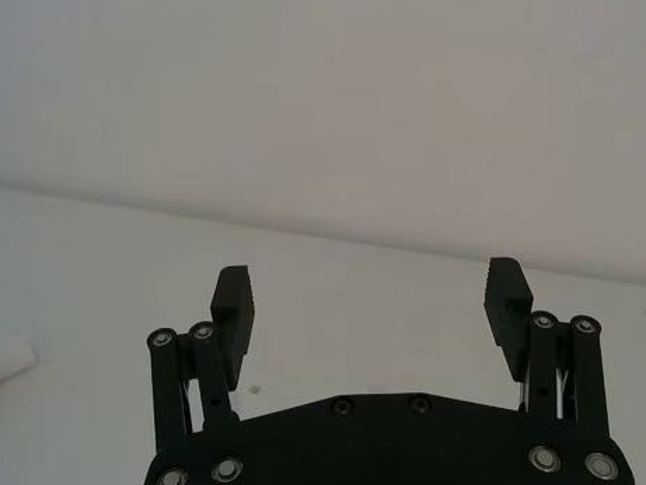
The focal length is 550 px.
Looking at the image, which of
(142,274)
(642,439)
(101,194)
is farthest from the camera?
(101,194)

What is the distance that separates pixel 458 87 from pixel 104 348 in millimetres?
288

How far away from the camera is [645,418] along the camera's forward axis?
29.8cm

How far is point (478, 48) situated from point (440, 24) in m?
0.030

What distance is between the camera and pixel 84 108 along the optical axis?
19.95 inches

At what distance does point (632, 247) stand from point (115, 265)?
0.383 metres

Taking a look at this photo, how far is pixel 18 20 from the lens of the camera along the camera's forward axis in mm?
479

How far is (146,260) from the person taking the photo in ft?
1.365

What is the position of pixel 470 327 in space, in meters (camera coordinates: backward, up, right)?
(-0.355, -0.055, 0.095)

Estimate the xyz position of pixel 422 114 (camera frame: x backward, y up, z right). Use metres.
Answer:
(-0.397, 0.094, 0.073)

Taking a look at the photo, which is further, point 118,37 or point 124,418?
point 118,37

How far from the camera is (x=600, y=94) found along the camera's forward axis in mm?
352

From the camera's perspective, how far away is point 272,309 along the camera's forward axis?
1.213 ft

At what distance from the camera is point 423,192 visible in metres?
0.429

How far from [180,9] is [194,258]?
0.193m

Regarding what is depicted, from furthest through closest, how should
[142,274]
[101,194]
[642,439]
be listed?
1. [101,194]
2. [142,274]
3. [642,439]

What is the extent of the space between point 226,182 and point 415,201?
0.558ft

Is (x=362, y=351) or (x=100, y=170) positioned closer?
(x=362, y=351)

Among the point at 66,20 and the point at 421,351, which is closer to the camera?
the point at 421,351

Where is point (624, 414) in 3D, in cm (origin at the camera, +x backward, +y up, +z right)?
(-30.0, -9.5, 16.7)

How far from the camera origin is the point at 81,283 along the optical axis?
391 millimetres

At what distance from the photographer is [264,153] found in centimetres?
46.2

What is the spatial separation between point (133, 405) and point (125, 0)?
0.315m
